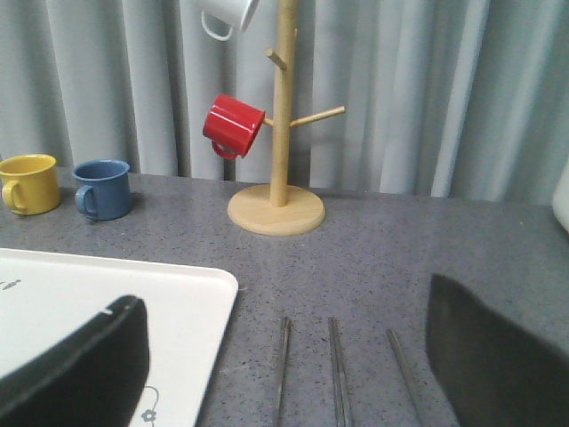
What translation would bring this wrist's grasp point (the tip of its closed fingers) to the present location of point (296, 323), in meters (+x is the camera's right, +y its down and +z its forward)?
(0.012, 0.093, 0.341)

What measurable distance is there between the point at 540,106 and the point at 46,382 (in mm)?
772

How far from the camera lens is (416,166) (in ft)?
2.42

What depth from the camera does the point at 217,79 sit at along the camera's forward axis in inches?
29.15

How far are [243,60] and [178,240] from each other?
307 mm

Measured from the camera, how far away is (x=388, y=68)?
67.4 cm

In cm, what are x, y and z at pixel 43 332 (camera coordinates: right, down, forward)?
(-23.1, 12.5, 42.8)

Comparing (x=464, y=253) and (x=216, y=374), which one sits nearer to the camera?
(x=216, y=374)

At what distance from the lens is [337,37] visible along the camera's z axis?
657 mm

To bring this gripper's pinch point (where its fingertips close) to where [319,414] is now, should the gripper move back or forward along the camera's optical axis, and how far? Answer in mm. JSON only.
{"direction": "forward", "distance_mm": 249}

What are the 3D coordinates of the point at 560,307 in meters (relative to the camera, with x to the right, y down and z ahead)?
(0.315, 0.118, 0.499)

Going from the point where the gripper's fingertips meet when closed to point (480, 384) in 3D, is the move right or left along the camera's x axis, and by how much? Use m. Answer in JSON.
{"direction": "right", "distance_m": 0.038}

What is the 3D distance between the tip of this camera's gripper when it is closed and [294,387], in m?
0.30

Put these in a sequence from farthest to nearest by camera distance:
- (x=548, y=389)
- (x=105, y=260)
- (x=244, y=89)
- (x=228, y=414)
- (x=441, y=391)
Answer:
(x=244, y=89) → (x=105, y=260) → (x=441, y=391) → (x=228, y=414) → (x=548, y=389)

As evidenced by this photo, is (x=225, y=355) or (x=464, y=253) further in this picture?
(x=464, y=253)

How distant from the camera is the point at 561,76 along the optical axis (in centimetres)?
66.5

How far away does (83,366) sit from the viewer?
0.274 ft

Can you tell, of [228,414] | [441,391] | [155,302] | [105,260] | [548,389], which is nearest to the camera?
[548,389]

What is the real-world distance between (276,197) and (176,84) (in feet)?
0.90

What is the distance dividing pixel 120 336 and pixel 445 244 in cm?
57.5

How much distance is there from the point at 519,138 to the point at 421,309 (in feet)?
1.23

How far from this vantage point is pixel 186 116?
76.8 centimetres

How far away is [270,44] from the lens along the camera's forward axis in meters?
0.68

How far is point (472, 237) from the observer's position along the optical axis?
2.065ft

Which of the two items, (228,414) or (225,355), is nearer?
(228,414)

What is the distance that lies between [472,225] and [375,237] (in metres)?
0.16

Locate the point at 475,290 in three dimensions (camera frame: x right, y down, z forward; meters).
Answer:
(0.228, 0.103, 0.520)
